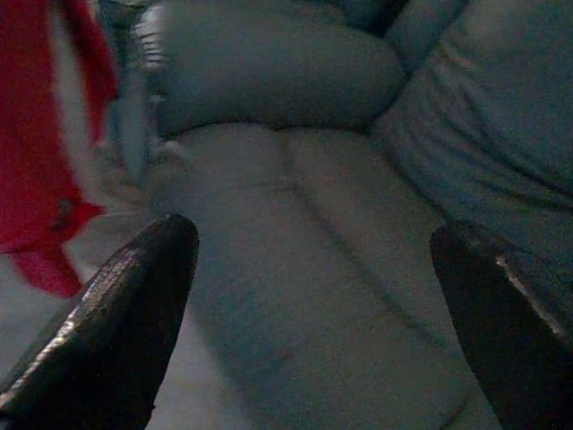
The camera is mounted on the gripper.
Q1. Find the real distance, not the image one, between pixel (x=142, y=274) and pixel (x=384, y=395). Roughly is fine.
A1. 36cm

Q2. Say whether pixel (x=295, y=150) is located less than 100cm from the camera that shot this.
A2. yes

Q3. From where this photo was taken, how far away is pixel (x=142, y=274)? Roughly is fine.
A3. 7cm

